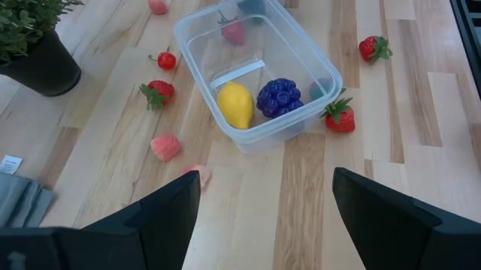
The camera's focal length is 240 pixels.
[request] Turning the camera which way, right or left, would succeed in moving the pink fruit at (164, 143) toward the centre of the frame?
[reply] Left
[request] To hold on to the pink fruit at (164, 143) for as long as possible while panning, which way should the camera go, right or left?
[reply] Left
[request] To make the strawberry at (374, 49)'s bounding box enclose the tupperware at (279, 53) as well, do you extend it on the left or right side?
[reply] Left
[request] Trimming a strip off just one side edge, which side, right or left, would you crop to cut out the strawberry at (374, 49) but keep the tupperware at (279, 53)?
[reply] Right
